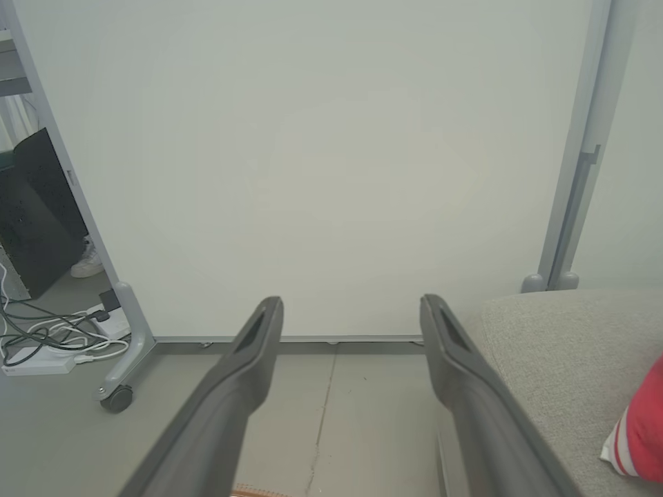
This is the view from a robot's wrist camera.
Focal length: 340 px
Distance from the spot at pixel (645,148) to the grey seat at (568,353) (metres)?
Just about 0.507 metres.
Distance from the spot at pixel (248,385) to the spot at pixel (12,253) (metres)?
Just about 1.638 metres.
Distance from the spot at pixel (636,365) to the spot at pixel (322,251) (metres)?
Just about 0.554 metres.
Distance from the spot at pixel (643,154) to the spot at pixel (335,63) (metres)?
Just about 0.581 metres.
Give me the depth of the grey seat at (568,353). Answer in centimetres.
32.8 centimetres from the camera.
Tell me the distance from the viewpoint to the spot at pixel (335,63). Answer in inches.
23.4 inches, roughly.
